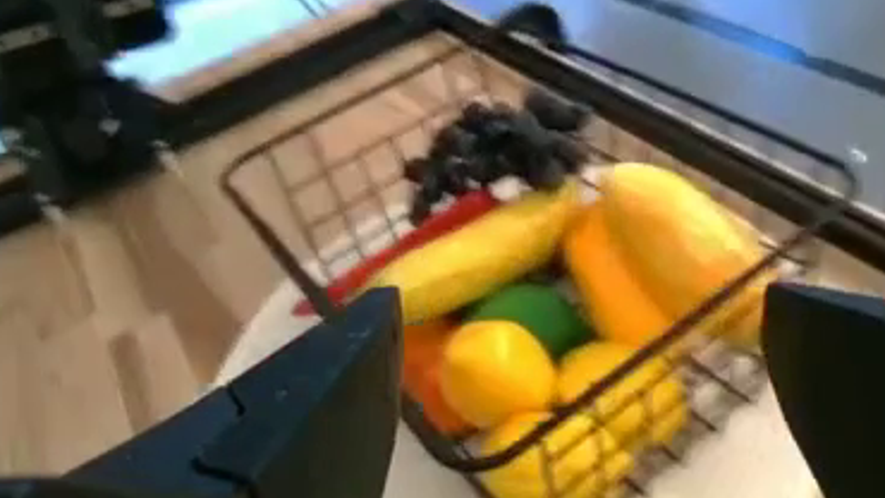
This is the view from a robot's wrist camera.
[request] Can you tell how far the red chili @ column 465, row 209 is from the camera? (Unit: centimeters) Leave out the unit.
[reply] 47.8
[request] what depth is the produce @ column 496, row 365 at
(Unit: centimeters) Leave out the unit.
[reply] 36.5
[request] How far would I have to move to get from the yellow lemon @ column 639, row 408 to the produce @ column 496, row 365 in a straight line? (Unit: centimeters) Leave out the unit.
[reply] 7.2
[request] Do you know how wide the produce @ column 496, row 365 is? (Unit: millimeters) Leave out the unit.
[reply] 56
